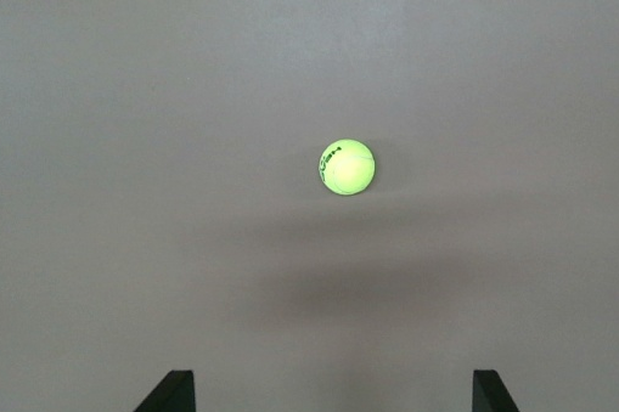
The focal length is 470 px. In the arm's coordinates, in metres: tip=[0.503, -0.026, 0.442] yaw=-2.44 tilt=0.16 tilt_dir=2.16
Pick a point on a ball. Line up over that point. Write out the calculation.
Ball: pixel (345, 167)
Spot straight below the gripper: (361, 172)
Offset right in the image ≈ -0.017 m
Offset up in the image ≈ 0.006 m
Image right, in the arm's axes = (cos(yaw), sin(yaw)) = (cos(-2.44), sin(-2.44)) = (-0.764, -0.645)
Image up, in the arm's axes = (-sin(yaw), cos(yaw)) = (0.645, -0.764)
Move = offset right × image right + offset up × image up = -0.017 × (-0.764, -0.645) + 0.006 × (0.645, -0.764) = (0.017, 0.006) m
Goal = tip + move = (0.503, -0.026) + (0.017, 0.006) = (0.520, -0.020) m
Distance to move = √(0.017² + 0.006²) = 0.018 m
Already lined up (within 0.02 m)? 0.018 < 0.02, so yes
